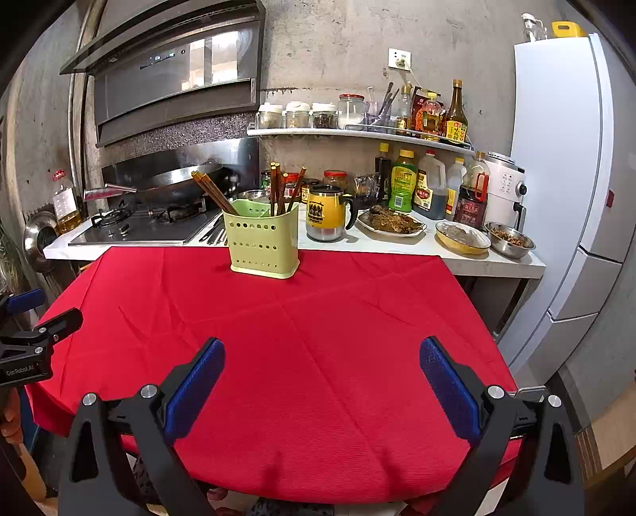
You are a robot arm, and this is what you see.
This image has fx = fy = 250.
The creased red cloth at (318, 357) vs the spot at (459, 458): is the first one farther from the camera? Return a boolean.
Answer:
true
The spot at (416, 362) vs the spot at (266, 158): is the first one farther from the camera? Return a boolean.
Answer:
false
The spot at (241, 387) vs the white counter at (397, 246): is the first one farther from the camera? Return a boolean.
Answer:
false
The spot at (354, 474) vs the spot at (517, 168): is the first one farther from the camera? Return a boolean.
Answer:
false
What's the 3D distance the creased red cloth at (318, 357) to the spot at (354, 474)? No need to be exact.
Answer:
17 cm
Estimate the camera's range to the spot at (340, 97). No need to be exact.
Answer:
67 cm
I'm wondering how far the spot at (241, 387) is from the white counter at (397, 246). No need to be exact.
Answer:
51 cm
